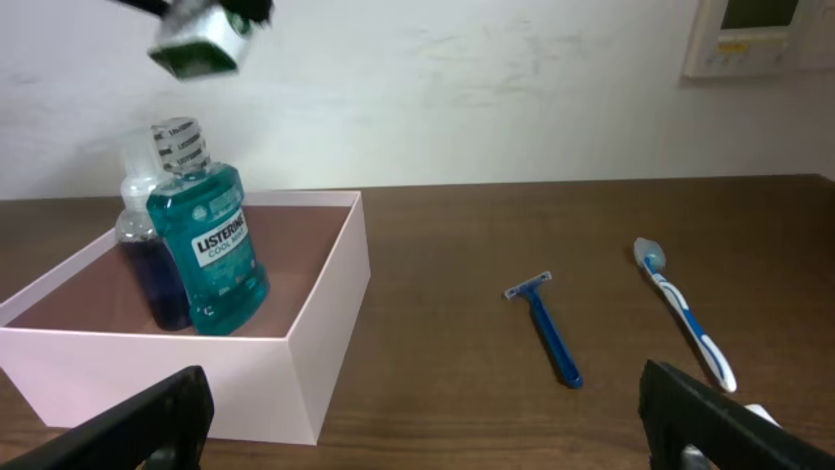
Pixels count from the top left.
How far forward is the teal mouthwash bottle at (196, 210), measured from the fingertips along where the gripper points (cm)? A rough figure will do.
21
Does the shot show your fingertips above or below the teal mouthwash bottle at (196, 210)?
below
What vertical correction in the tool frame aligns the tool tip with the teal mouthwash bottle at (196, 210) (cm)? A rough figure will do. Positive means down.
4
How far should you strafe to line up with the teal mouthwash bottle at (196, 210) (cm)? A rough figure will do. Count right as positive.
-16
